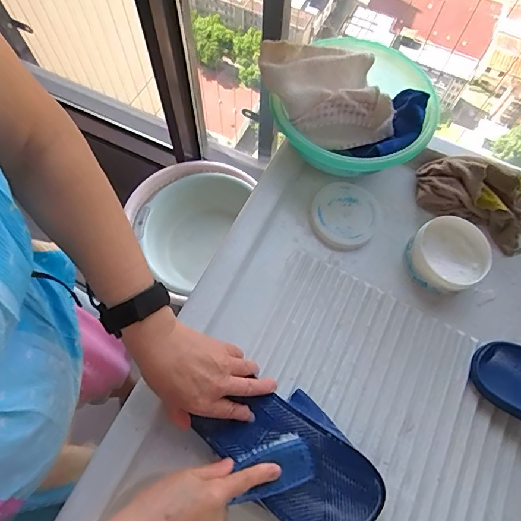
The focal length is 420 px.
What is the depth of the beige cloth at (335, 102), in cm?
55.9
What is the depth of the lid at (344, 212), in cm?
58.9
